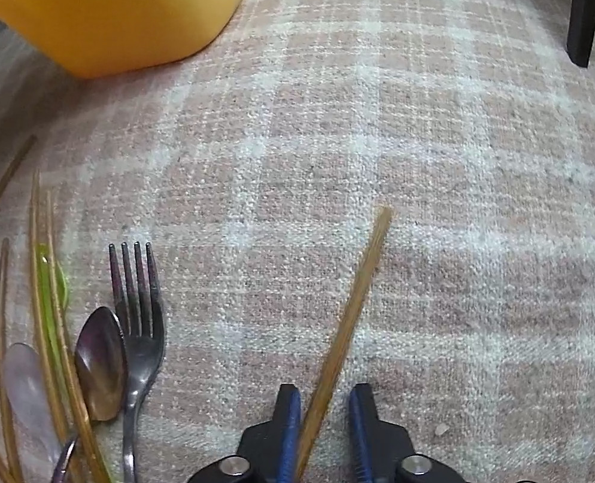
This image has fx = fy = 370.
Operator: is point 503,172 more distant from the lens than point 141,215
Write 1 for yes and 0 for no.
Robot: 0
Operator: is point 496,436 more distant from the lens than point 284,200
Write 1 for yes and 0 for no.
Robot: 0
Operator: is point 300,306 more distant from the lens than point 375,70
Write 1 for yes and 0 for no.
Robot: 0
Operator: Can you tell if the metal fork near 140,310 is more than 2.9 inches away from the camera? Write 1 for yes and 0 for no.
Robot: 1
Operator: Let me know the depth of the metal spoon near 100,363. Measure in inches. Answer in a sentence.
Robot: That's 5.0 inches.
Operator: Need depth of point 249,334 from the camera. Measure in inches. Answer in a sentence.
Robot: Point 249,334 sits about 5.2 inches away.
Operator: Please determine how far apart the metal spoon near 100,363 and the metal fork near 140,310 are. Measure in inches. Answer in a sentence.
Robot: My estimate is 1.1 inches.
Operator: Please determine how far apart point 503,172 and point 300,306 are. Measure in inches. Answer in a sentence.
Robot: The distance is about 3.8 inches.
